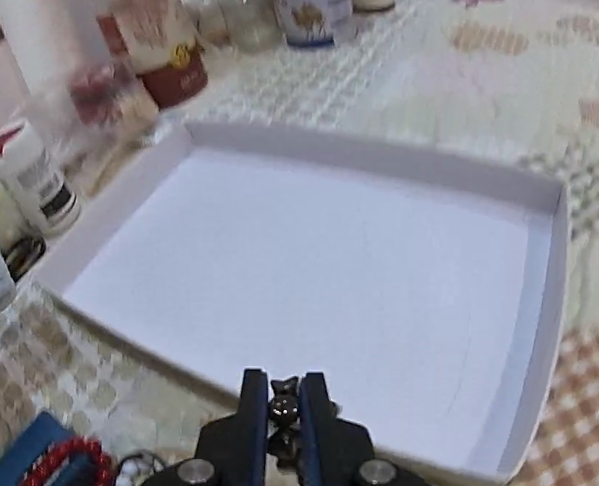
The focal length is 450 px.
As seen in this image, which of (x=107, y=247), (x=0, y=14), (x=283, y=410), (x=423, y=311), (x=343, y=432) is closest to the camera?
(x=343, y=432)

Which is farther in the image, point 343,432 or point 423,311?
point 423,311

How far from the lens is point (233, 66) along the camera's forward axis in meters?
0.568

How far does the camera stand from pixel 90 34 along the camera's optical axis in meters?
0.466

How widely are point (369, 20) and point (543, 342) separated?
1.776ft

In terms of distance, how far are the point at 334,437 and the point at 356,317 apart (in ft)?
0.575

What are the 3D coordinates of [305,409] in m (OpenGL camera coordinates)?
(0.002, -0.039, -0.101)

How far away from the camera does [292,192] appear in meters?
0.350

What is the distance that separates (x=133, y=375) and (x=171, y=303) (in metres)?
0.056

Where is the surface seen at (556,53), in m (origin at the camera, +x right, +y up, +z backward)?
(0.327, 0.243, -0.462)

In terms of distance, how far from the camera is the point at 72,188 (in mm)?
419

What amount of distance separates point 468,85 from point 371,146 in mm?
183

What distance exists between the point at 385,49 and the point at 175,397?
18.35 inches

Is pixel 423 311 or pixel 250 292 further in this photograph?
pixel 250 292

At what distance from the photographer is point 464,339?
23.7 centimetres

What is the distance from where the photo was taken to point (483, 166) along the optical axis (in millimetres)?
296

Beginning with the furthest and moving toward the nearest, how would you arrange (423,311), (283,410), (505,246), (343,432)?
(505,246)
(423,311)
(283,410)
(343,432)

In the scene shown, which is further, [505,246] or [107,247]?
[107,247]

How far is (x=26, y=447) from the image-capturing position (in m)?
0.203

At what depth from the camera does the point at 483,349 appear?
0.231 metres

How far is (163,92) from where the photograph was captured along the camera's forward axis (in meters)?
0.503

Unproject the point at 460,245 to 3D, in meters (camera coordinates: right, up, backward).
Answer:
(0.107, -0.001, -0.284)

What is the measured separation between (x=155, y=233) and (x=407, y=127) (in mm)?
240
